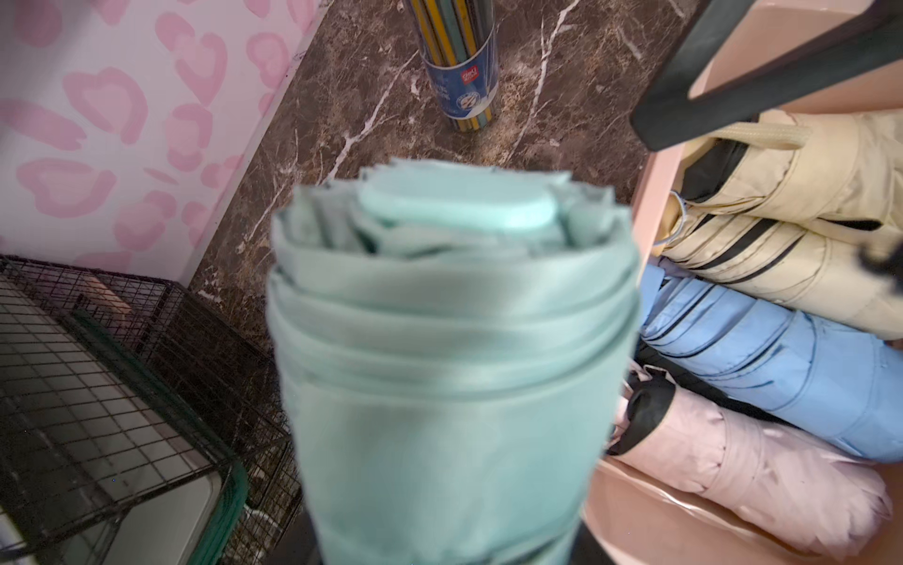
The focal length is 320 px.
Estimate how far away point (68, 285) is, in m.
0.324
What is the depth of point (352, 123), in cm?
38.7
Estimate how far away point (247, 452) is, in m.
0.363
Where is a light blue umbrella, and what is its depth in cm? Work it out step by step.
Position in the image: (816, 371)
Edge pixels: (757, 406), (801, 311)
Apparent size = √((801 − 757)² + (406 − 311)²) = 105 px
Physical size ≈ 6.3 cm
Distance from the camera = focal length × physical size / apparent size = 320 × 6.3 / 105 = 19.2 cm
